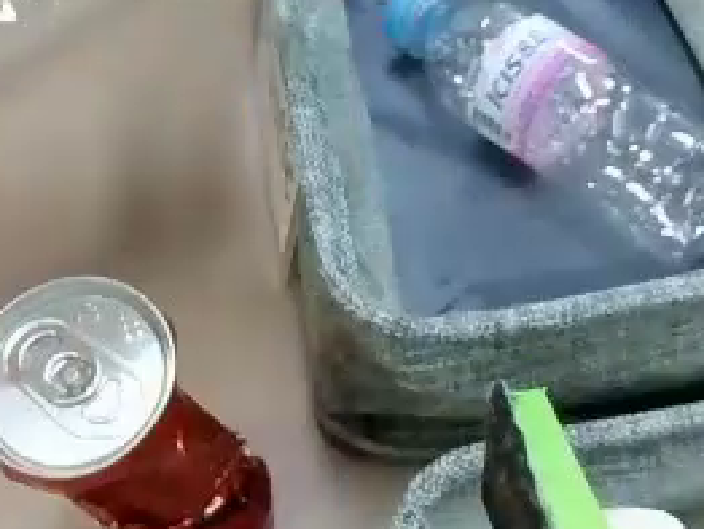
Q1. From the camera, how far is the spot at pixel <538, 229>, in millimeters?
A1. Estimated at 384 mm.

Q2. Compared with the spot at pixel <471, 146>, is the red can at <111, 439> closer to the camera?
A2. yes

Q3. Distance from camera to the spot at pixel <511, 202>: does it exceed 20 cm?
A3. yes

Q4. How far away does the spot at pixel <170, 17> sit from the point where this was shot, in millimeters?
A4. I'd estimate 477 mm.

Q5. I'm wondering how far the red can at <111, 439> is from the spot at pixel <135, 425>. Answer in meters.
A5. It comes to 0.006 m.

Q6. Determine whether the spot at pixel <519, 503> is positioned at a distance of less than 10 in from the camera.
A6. yes

